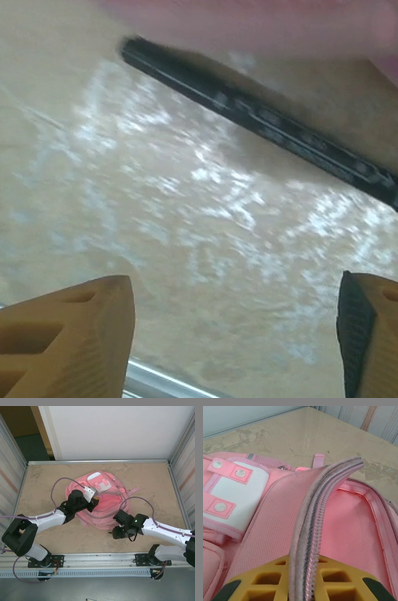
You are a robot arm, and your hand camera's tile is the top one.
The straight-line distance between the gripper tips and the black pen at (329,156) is 0.05 meters.
